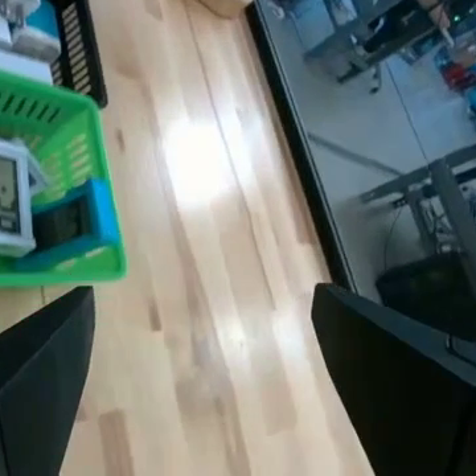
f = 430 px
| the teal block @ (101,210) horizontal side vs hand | left |
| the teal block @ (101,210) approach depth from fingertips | 11.8 centimeters |
